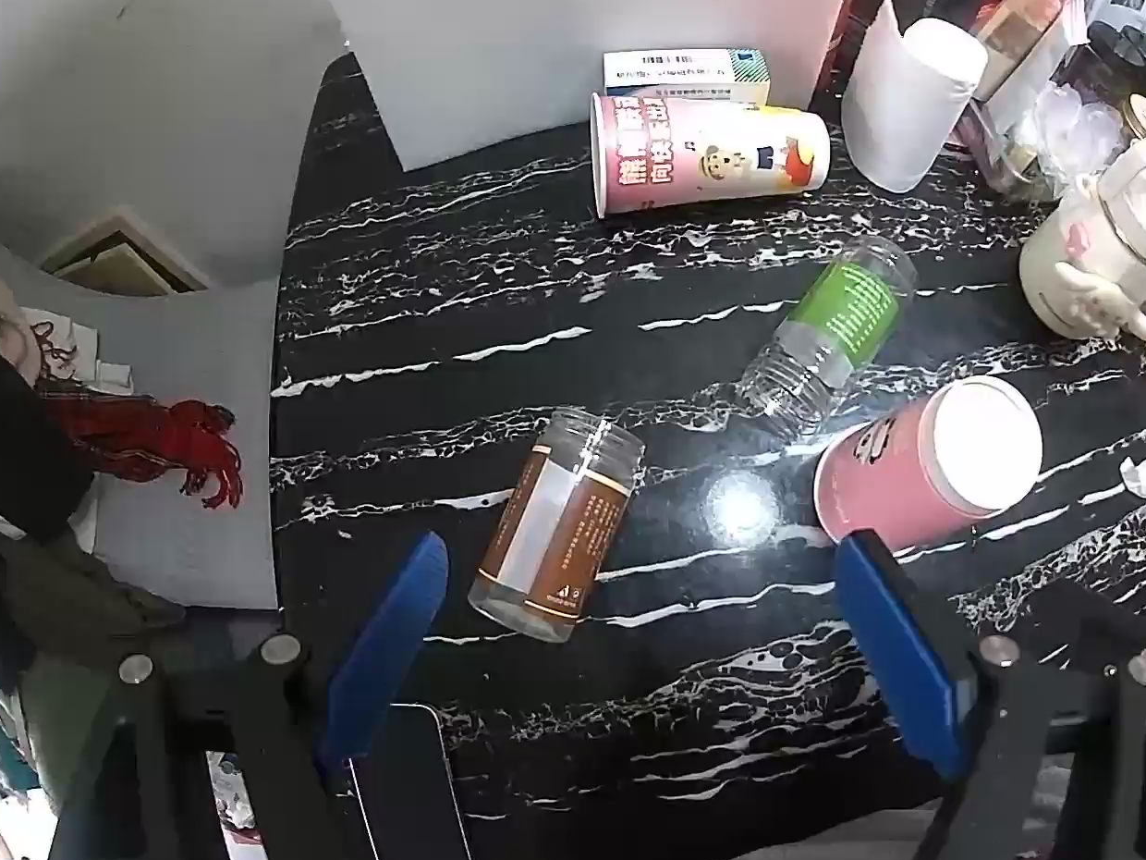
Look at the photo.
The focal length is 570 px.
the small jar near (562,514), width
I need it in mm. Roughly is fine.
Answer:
around 57 mm
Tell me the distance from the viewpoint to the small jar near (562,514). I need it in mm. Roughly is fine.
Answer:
around 276 mm
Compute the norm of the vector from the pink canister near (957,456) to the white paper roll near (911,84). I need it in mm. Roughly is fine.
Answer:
around 261 mm
